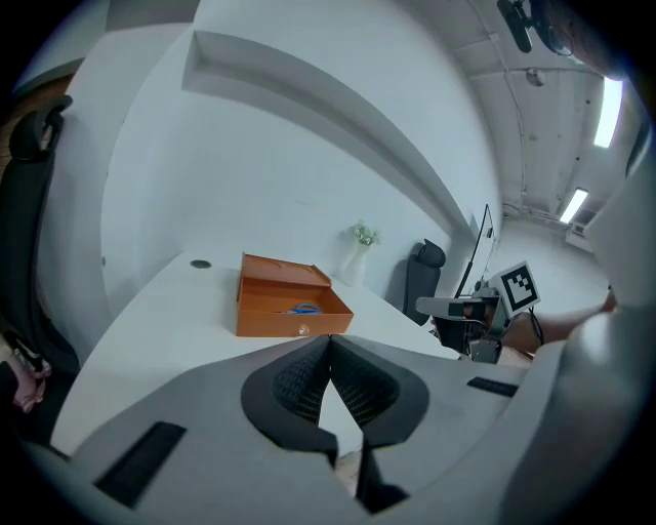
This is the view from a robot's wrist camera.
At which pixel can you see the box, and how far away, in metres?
(291, 307), 0.427 m

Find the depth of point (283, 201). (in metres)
0.614 m

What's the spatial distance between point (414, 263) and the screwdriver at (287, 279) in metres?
Not in frame

